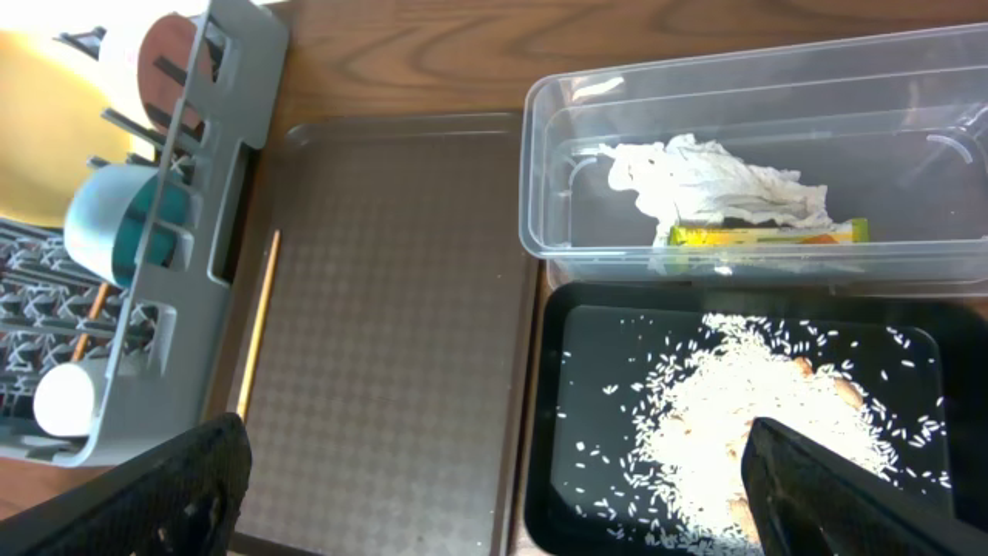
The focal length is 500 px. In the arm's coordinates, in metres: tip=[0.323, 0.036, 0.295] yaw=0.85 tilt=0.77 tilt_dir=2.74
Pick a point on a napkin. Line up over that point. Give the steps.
Napkin: pixel (710, 176)
Spot straight below the gripper: (608, 437)
Offset right in the picture ≈ 0.088 m
Offset up in the picture ≈ 0.188 m
Picture right, in the arm's axes = (cos(yaw), sin(yaw)) = (cos(0.85), sin(0.85)) = (0.660, 0.751)
Picture up, in the arm's axes = (-sin(yaw), cos(yaw)) = (-0.751, 0.660)
Move = offset right * picture right + offset up * picture up = 0.088 * (0.660, 0.751) + 0.188 * (-0.751, 0.660) = (-0.083, 0.190) m
New position = tip + move = (0.323, 0.036) + (-0.083, 0.190) = (0.240, 0.226) m
Distance to move = sqrt((-0.083)^2 + 0.190^2) = 0.207 m
Lined up before the move (within 0.02 m)? 0.207 >= 0.02, so no
